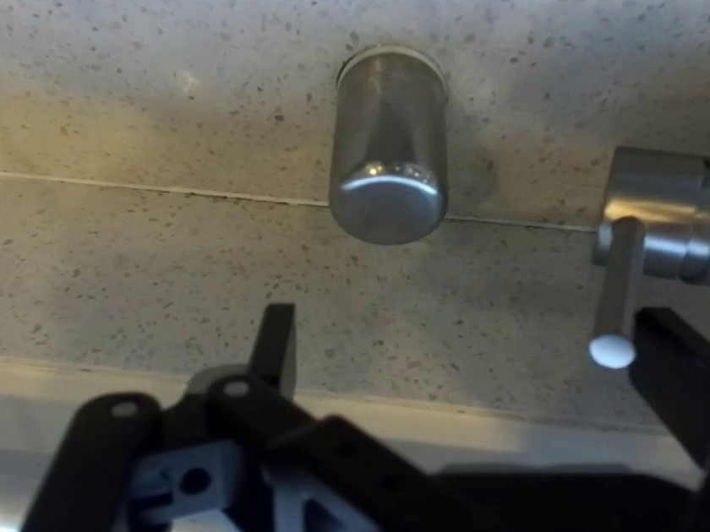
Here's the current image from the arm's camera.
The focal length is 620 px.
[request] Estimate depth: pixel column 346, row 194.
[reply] Depth: 0.214 m.
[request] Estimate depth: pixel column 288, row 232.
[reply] Depth: 0.300 m.
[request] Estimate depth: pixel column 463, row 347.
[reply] Depth: 0.261 m.
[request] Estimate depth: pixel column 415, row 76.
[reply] Depth: 0.237 m.
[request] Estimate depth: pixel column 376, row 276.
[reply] Depth: 0.284 m.
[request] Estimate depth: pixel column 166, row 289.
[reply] Depth: 0.274 m.
